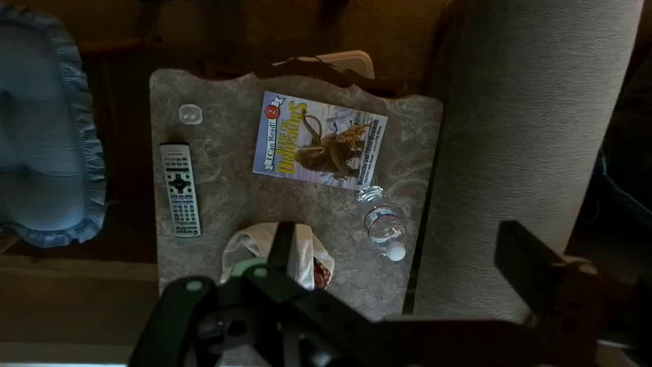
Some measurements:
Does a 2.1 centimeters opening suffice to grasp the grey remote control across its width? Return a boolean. false
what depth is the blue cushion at Close to 77.7 centimeters.
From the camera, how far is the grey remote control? 69.8 centimeters.
